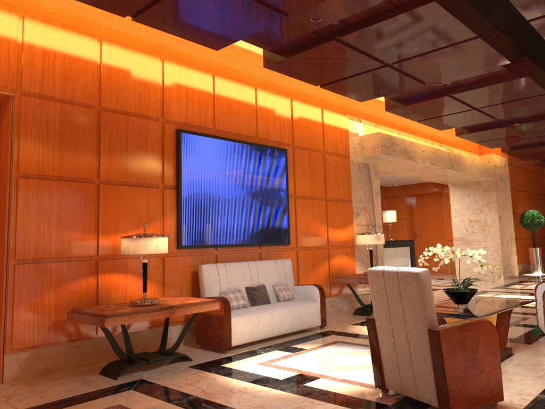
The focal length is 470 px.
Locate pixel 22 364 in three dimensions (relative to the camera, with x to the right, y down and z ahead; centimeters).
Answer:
(-229, 163, 431)

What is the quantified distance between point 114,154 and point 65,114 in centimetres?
64

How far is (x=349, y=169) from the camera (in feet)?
27.9

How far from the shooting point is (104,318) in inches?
157

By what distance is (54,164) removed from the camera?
466 cm

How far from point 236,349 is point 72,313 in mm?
1829

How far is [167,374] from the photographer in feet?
14.2

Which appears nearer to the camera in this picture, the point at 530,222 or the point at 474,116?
the point at 474,116

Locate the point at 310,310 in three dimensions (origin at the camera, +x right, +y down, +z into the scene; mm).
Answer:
(486, 1620, 6110)

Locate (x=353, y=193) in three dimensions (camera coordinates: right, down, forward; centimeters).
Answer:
(148, 14, 858)

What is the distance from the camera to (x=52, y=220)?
4591mm

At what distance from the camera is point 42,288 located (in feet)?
14.6

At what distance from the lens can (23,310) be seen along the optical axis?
432 centimetres

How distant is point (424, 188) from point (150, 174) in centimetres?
1241

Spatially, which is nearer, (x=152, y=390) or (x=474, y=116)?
(x=152, y=390)

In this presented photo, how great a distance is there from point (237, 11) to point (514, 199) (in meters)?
13.9

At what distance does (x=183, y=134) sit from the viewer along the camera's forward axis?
579cm

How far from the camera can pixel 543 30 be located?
4.92m

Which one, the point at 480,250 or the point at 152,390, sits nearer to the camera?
the point at 152,390

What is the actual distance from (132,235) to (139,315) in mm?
745

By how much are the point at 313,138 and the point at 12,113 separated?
457 centimetres

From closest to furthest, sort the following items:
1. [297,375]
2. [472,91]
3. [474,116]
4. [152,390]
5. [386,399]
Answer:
1. [386,399]
2. [152,390]
3. [297,375]
4. [472,91]
5. [474,116]

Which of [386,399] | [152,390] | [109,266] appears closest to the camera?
[386,399]
